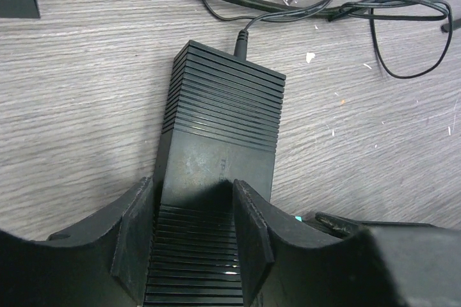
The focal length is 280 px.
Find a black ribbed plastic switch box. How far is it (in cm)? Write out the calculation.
Position in the image: (225, 91)
Endpoints: (209, 203), (232, 55)
Size in the image = sqrt((232 - 209)**2 + (203 - 55)**2) = 150 px
Actual size ~ 8.2 cm
Depth = focal length * actual size / size in the image = 280 * 8.2 / 150 = 15.3 cm
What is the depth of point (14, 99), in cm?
13.9
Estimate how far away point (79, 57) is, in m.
0.152
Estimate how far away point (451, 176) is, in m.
0.272
